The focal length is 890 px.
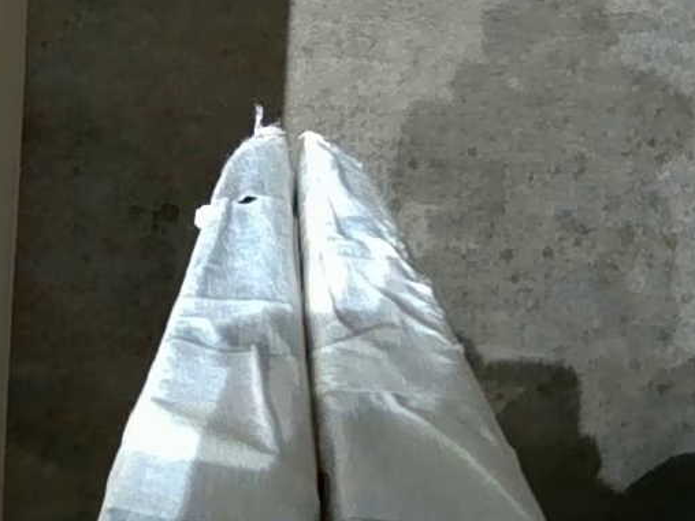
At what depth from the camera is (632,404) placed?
60.6cm

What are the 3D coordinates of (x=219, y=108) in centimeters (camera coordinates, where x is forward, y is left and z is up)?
(55.0, 8.1, 9.5)

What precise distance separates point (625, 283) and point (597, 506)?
145 millimetres

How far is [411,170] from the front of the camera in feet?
1.87

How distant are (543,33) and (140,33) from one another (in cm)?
25.1

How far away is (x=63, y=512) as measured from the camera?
568mm

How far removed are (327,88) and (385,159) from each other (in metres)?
0.06

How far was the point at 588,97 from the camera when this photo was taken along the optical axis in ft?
1.90

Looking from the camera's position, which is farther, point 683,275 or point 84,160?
point 683,275

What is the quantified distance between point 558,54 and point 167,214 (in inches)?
10.37

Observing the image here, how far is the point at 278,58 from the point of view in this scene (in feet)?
1.81

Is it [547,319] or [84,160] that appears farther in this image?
[547,319]

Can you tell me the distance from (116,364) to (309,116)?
200 mm

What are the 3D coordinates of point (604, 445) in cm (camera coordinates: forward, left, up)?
(60.7, -16.0, -11.7)

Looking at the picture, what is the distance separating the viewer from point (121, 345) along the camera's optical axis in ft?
1.84

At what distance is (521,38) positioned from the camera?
56.9cm

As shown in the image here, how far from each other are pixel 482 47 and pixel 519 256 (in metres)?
0.13

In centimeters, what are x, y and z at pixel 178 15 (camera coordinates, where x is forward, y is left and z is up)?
(53.9, 10.6, 15.2)

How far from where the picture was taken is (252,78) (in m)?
0.55

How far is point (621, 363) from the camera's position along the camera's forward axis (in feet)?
1.97
